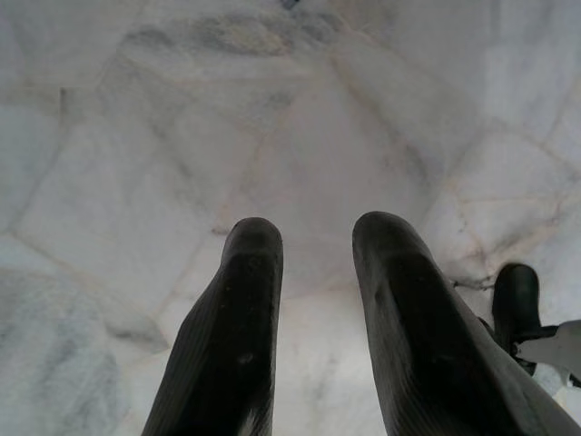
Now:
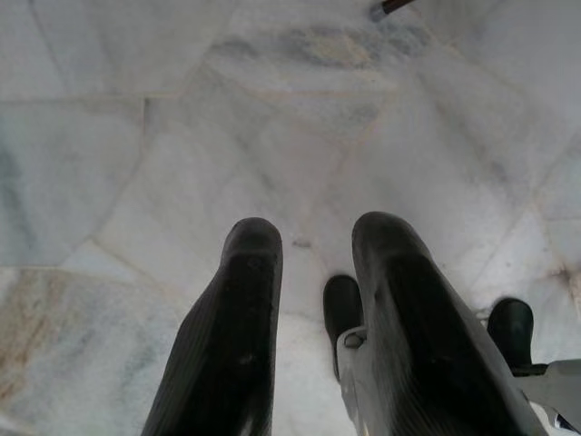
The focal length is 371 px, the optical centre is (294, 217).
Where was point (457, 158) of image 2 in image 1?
[372, 142]
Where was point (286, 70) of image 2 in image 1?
[201, 58]
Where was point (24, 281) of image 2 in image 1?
out of view
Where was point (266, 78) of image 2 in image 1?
[182, 67]
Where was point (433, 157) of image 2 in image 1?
[348, 142]
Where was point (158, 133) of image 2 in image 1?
[75, 124]
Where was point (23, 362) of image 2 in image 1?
out of view
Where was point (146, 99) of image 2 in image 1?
[62, 90]
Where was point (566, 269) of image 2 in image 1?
[481, 250]
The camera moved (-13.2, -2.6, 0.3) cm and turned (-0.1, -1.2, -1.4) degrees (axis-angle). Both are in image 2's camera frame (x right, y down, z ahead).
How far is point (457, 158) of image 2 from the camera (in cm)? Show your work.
In image 1: (372, 142)
Lens distortion: small
Without the rotation = (372, 142) rotated by (0.1, 1.2, 1.4) degrees = (382, 143)
Parallax in x = 382 - 457 = -75 px
Pixels from centre = 382 - 294 = 88 px
Depth = (focal length × move right - pixels from centre × move ahead) / parallax = (371 × (-13.2) - 88 × 0.3) / (-75) = (-4897.2 - 26.4) / (-75) = -4923.6 / (-75) = 65.6 cm
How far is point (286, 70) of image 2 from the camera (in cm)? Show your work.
In image 1: (201, 58)
Lens distortion: small
Without the rotation = (201, 58) rotated by (0.1, 1.2, 1.4) degrees = (213, 56)
Parallax in x = 213 - 286 = -73 px
Pixels from centre = 213 - 294 = -81 px
Depth = (focal length × move right - pixels from centre × move ahead) / parallax = (371 × (-13.2) - (-81) × 0.3) / (-73) = (-4897.2 - (-24.3)) / (-73) = -4872.9 / (-73) = 66.8 cm
